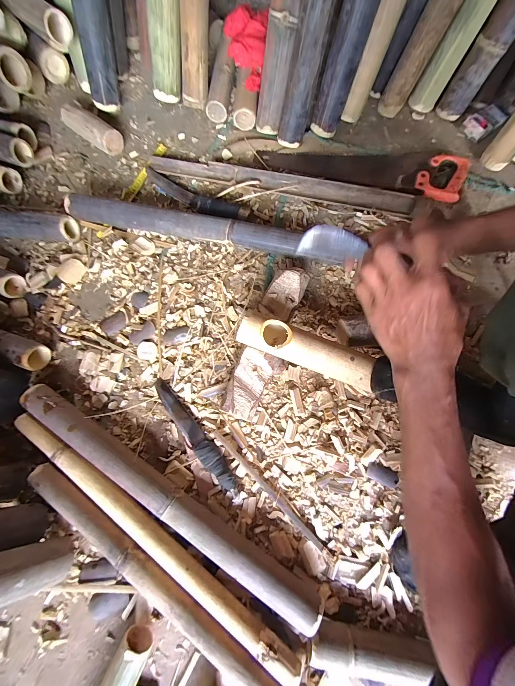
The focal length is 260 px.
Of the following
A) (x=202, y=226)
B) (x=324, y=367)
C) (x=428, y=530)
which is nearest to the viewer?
(x=428, y=530)

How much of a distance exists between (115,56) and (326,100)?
20.50 inches

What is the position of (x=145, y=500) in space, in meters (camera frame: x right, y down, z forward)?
(-0.201, 0.282, 0.468)

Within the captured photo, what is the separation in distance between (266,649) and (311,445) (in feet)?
1.04

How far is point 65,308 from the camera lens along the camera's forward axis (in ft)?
1.96

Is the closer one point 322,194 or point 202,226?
point 202,226

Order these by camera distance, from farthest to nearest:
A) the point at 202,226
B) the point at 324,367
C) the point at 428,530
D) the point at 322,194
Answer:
the point at 322,194, the point at 202,226, the point at 324,367, the point at 428,530

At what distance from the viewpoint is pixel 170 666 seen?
1.521ft

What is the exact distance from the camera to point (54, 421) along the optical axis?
493mm

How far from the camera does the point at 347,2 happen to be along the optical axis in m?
0.48

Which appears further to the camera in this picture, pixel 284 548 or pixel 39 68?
pixel 39 68

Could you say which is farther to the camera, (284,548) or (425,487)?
(284,548)

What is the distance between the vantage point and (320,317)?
586 mm

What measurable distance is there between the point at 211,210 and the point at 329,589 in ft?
2.60

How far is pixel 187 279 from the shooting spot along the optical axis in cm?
60.0

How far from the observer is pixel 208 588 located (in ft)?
1.47

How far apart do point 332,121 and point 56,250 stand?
730mm

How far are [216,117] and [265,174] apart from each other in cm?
22.2

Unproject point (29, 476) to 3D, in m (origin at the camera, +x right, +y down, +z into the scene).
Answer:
(-0.418, 0.245, 0.481)

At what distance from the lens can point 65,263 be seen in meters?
0.60

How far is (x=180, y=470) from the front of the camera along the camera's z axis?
0.51 metres

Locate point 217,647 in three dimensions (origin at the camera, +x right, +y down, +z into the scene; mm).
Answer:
(-64, 487, 418)

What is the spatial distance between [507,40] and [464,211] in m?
0.32
